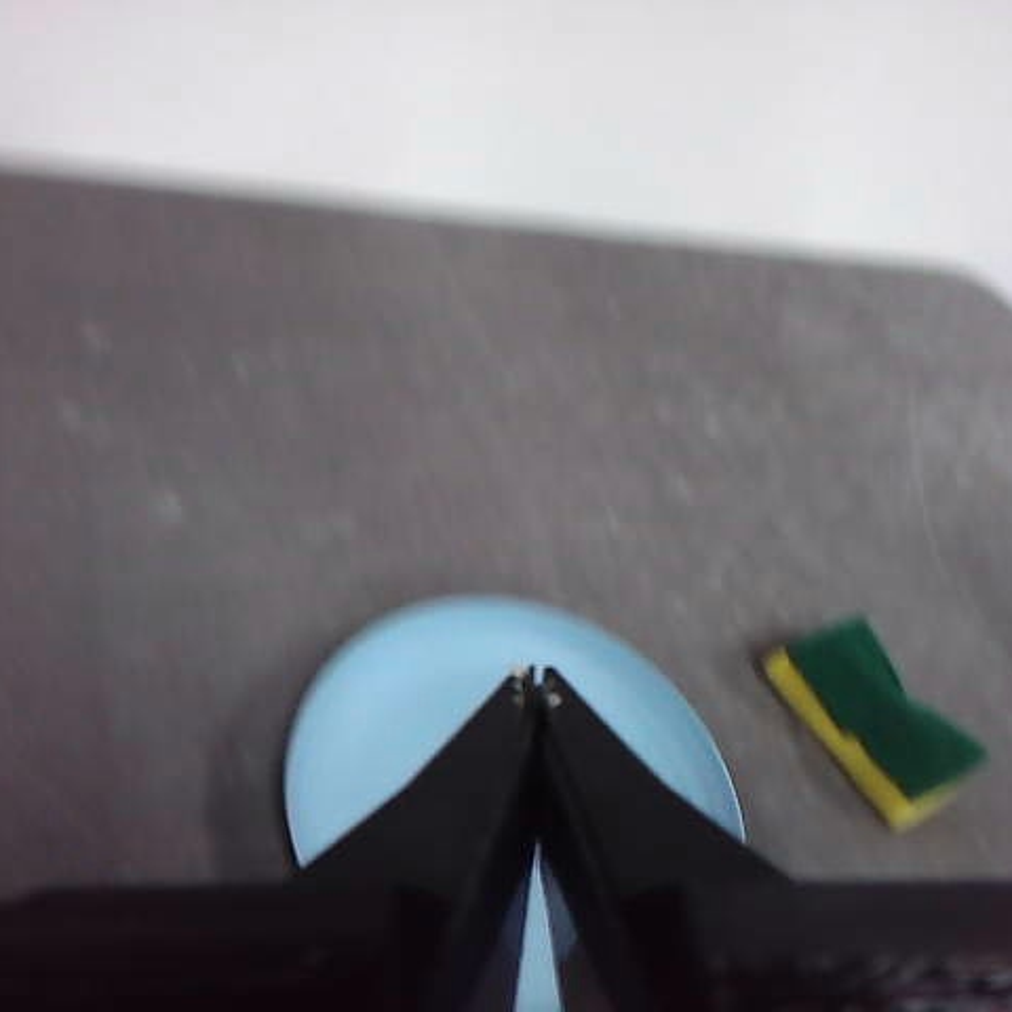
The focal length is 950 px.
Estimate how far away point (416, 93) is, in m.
0.731
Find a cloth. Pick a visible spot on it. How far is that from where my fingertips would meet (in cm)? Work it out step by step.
Where the fingertips would meet: pixel (534, 700), depth ≈ 13.3 cm
Cloth: pixel (878, 724), depth ≈ 49.5 cm
Forward = object depth − fingertip depth = 49.5 − 13.3 = 36.2 cm
Right of the fingertips ≈ 17.7 cm
Down from the fingertips ≈ 8.5 cm
Total distance = √(forward² + right² + down²) = √(36.2² + 17.7² + 8.5²) = 41.2 cm
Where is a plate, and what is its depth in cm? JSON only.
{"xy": [395, 738], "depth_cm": 43.6}
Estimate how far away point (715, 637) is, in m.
0.557
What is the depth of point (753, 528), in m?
0.648
